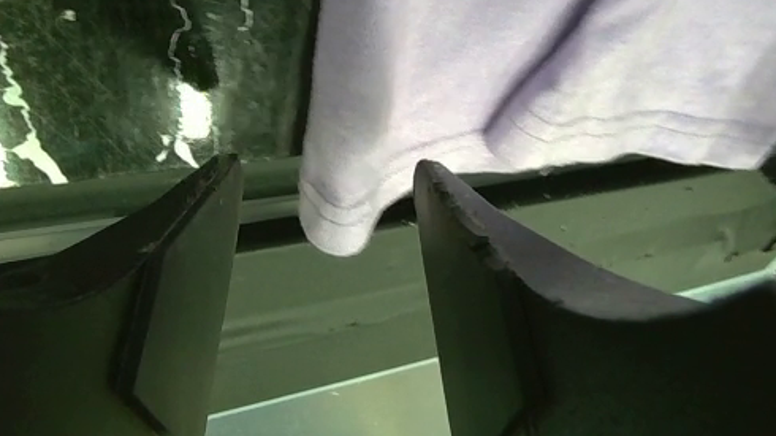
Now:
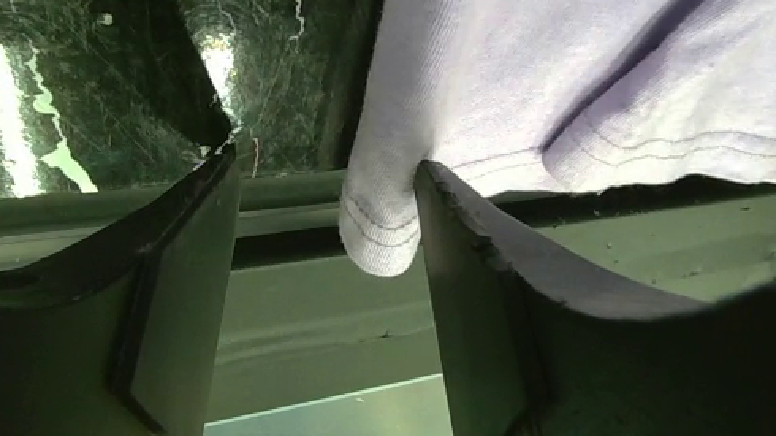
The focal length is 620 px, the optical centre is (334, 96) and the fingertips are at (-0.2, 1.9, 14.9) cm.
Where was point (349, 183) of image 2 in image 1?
[305, 167]
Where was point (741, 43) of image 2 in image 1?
[648, 21]
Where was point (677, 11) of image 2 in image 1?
out of view
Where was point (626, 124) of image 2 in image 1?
[554, 101]
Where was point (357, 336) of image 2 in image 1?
[326, 326]
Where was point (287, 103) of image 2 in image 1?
[240, 92]
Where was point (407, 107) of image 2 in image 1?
[351, 89]
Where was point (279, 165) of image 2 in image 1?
[238, 152]
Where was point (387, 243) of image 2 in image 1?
[341, 222]
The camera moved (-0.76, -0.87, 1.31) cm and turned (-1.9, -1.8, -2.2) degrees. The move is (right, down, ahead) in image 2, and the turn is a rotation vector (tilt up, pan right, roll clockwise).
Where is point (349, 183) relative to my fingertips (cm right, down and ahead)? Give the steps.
Match in image 1: (305, 167)
Lens distortion: small
Without the rotation = (305, 167) rotated by (1.9, 1.8, 2.2) degrees = (322, 145)
Parallax in y = 145 - 183 = -38 px
Pixels from centre = 145 - 96 = 49 px
Depth = (focal length * move down - pixels from centre * move ahead) / parallax = (620 * (-0.87) - 49 * 1.31) / (-38) = (-539.4 - 64.19) / (-38) = -603.59 / (-38) = 15.9 cm
Right of the camera = (x - centre x) * depth / focal length = (349 - 334) * 15.9 / 620 = 0.4 cm
Down from the camera = (y - centre y) * depth / focal length = (183 - 96) * 15.9 / 620 = 2.2 cm
Offset = (right, down, depth) - fingertips = (0.4, 2.2, 15.9) - (-0.2, 1.9, 14.9) = (0.6, 0.3, 1.0) cm
Between the fingers? yes
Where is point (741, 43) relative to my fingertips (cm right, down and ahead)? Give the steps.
Match in image 1: (648, 21)
Lens distortion: small
Without the rotation = (648, 21) rotated by (1.9, 1.8, 2.2) degrees = (677, 11)
Parallax in x = 677 - 741 = -64 px
Pixels from centre = 677 - 334 = 343 px
Depth = (focal length * move right - pixels from centre * move ahead) / parallax = (620 * (-0.76) - 343 * 1.31) / (-64) = (-471.2 - 449.33) / (-64) = -920.53 / (-64) = 14.4 cm
Right of the camera ≈ 9.6 cm
Down from the camera ≈ -1.2 cm
Offset = (right, down, depth) - fingertips = (9.6, -1.2, 14.4) - (-0.2, 1.9, 14.9) = (9.8, -3.1, -0.5) cm
Between the fingers? no
